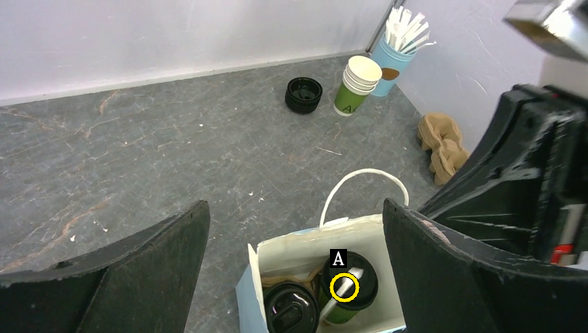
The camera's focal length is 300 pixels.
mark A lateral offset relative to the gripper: right by 6.6 centimeters
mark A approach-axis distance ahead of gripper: 5.4 centimeters
